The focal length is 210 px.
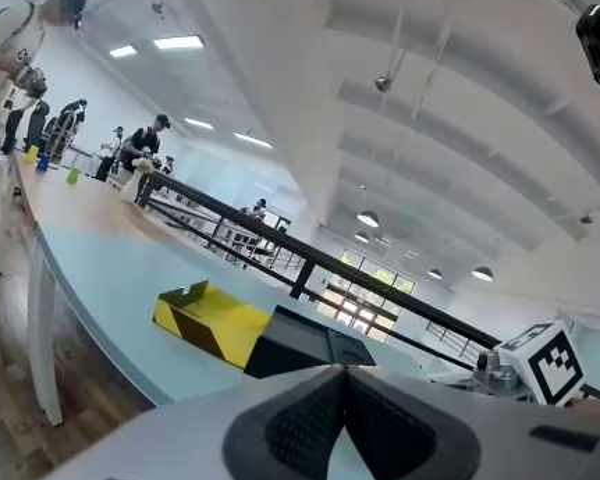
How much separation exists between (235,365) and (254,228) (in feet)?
2.979

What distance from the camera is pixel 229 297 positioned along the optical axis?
0.521 metres

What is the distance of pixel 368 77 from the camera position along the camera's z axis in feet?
8.657

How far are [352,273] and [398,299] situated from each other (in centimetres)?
28.5

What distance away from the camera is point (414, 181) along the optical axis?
3.972 meters

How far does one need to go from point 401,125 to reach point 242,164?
13.138 ft

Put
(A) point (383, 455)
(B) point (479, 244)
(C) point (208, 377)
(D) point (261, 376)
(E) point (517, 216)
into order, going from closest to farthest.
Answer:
(A) point (383, 455) < (C) point (208, 377) < (D) point (261, 376) < (E) point (517, 216) < (B) point (479, 244)

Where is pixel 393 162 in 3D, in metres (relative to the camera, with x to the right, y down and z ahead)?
(1.878, -1.681, 4.022)

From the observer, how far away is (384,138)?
11.849ft

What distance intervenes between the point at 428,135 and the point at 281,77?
231.0 centimetres

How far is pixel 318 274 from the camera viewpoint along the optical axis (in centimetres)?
726.2

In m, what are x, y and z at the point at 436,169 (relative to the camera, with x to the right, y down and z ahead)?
(2.529, -1.444, 3.431)

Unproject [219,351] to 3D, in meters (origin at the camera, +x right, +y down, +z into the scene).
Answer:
(-0.147, 0.188, 0.333)

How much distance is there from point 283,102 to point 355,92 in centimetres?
148.2

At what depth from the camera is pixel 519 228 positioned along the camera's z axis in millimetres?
2939

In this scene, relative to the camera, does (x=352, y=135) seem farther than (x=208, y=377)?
Yes

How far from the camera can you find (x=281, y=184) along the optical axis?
5437mm

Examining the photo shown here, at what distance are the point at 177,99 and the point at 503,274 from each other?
910.7cm

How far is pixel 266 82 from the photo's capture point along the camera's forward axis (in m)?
2.010

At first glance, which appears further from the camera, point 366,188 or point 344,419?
point 366,188

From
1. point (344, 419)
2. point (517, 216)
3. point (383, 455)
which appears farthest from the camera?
point (517, 216)

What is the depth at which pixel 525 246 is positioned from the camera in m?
3.116

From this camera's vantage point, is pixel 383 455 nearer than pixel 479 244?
Yes
